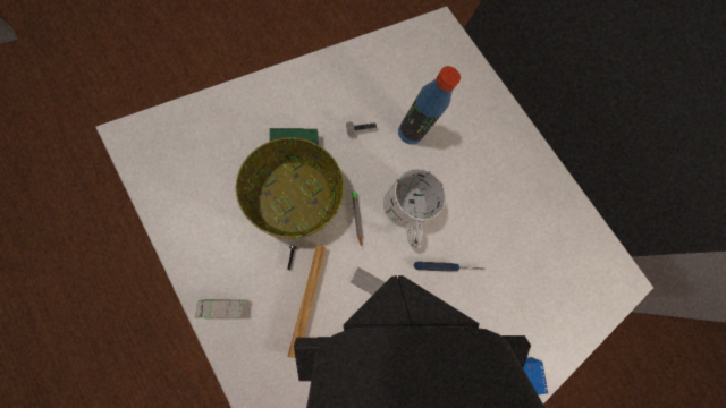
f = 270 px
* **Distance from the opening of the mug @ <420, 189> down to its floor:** 0.064 metres
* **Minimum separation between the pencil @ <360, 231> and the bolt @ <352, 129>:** 0.103 metres
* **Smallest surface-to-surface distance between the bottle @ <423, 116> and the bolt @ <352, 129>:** 0.044 metres
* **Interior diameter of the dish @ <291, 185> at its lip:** 0.145 metres
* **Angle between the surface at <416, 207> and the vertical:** 90°
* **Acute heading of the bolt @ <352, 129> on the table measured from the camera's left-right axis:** 15°
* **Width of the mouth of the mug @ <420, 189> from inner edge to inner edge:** 0.077 metres
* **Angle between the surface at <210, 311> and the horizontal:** 1°
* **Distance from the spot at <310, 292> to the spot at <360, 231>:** 0.119 metres
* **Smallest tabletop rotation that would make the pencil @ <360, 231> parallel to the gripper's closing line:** 83°
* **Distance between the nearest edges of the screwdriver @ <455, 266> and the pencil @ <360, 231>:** 0.089 metres
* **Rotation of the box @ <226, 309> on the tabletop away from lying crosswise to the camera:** 1°
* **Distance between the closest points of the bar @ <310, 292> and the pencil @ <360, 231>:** 0.053 metres
